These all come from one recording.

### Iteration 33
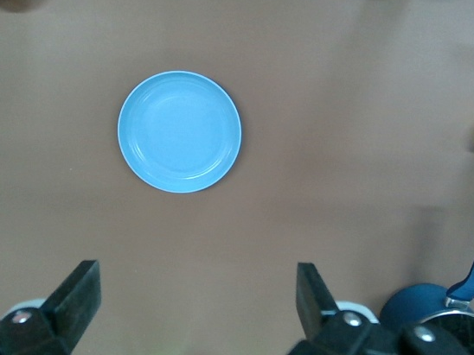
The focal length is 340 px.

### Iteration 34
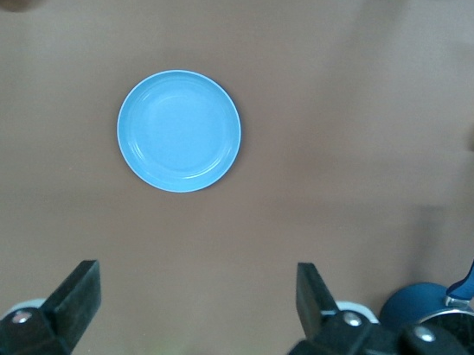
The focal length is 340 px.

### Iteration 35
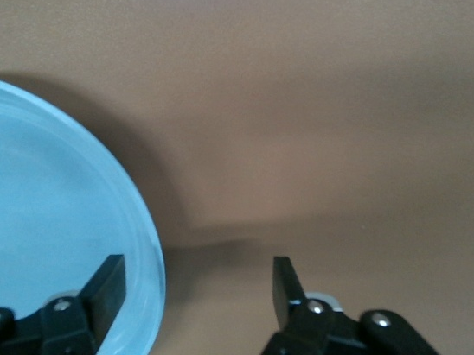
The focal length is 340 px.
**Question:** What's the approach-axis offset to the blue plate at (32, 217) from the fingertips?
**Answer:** About 0.019 meters.

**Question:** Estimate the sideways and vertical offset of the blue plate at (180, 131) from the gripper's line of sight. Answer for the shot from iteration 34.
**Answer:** Left by 0.057 meters, then up by 0.044 meters.

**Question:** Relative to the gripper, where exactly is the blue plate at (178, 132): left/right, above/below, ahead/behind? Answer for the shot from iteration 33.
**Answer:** Left by 0.060 meters, then up by 0.041 meters, then forward by 0.402 meters.

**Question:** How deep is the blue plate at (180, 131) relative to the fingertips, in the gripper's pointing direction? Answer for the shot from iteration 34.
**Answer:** About 0.401 meters.

